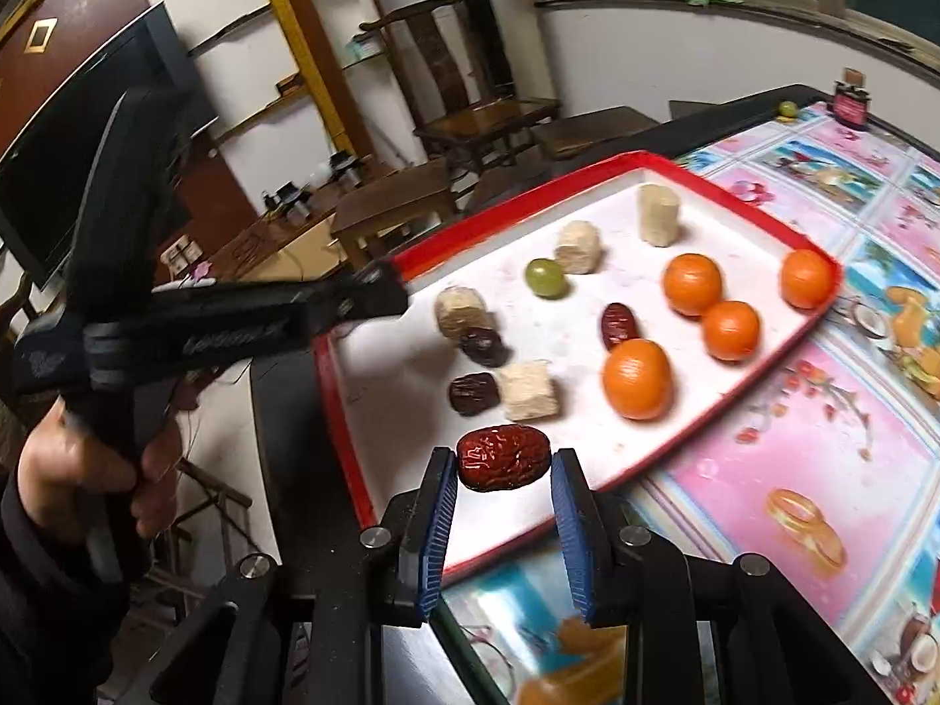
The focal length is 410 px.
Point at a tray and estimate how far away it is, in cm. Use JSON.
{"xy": [385, 373], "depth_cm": 24.8}
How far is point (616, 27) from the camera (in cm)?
126.3
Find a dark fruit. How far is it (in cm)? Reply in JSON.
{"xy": [499, 456], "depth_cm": 12.0}
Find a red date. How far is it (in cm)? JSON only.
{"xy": [617, 319], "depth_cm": 20.8}
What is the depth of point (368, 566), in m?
0.067
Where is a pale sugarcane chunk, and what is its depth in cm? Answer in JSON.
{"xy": [657, 203], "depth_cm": 23.8}
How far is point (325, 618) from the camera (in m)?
0.052
